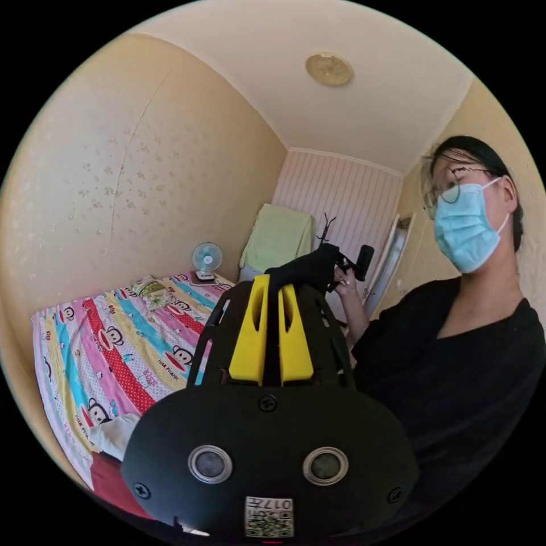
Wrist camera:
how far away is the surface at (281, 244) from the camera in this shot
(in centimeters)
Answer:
Maybe 277.6 cm.
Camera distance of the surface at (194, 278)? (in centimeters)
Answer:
The camera is 196.9 cm from the surface at (194, 278).
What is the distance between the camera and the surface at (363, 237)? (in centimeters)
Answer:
The depth is 245.9 cm.
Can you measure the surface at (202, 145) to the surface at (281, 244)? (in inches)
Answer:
Best guess: 77.2 in.
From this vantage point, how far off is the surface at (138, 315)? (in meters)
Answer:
The depth is 1.074 m.
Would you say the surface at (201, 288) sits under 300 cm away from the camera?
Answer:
Yep
